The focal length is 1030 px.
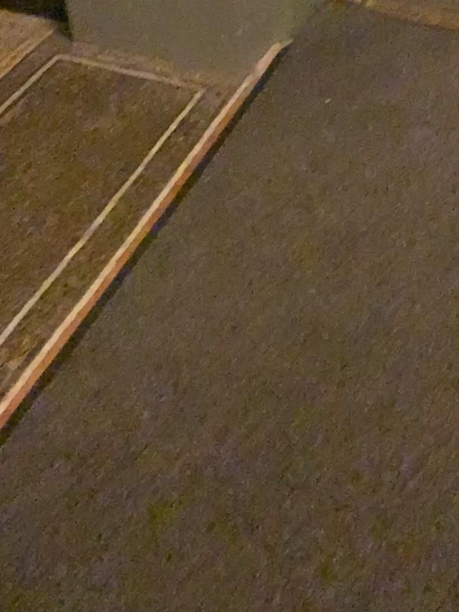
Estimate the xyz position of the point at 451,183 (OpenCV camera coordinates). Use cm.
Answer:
(52, -28, 236)

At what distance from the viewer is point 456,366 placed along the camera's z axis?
6.50ft

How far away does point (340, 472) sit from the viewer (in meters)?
1.83

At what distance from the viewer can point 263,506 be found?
1790mm

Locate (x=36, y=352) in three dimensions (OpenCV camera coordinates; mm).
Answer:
(-382, 90, 2071)

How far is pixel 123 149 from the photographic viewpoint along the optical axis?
8.28 ft

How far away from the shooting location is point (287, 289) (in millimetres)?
2148

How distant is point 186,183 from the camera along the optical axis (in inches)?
95.0

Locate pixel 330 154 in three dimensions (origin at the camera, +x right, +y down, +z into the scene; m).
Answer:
(0.25, -0.37, 2.46)

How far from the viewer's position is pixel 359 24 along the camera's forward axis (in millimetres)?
2874

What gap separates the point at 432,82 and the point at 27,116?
1.07 meters

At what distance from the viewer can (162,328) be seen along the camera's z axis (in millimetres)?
2091

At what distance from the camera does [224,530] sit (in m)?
1.76
